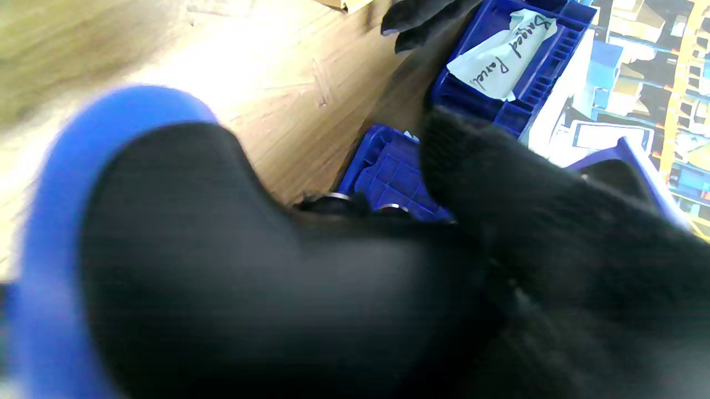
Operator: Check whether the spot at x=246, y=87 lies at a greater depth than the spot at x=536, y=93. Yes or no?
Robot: No
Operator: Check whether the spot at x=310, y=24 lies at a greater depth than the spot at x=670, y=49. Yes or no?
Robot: No
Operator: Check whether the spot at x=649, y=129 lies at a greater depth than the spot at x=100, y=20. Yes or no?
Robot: Yes
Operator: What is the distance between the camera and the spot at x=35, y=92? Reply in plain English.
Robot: The range from the camera to the spot at x=35, y=92 is 11.0 cm.
